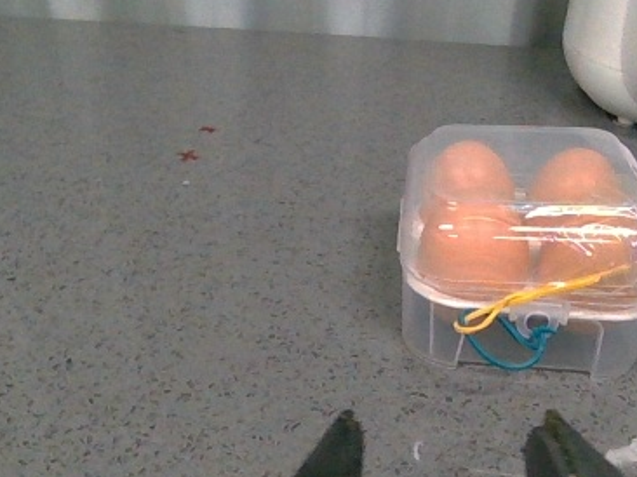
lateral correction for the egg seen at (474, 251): Right.
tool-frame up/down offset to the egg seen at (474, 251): 42mm down.
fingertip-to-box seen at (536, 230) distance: 157mm.
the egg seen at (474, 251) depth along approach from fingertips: 142mm.
